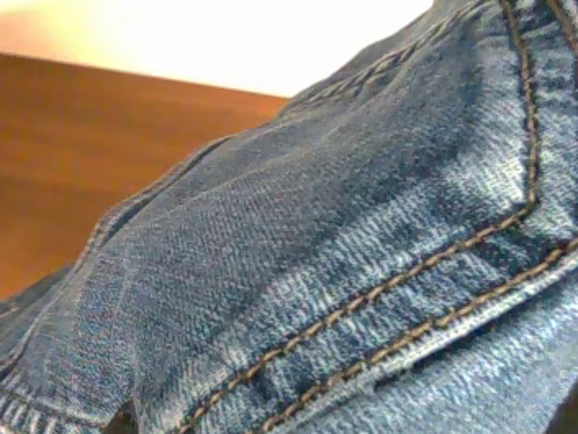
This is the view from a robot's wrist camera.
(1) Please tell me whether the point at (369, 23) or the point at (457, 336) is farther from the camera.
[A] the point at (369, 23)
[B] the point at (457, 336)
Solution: [A]
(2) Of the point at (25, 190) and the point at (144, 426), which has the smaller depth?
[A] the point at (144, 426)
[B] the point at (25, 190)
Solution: [A]
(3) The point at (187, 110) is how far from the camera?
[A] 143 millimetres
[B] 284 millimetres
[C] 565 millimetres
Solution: [C]
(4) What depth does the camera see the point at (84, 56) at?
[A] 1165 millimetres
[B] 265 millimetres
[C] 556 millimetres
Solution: [C]
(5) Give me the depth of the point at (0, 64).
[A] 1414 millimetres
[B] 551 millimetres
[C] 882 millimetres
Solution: [B]
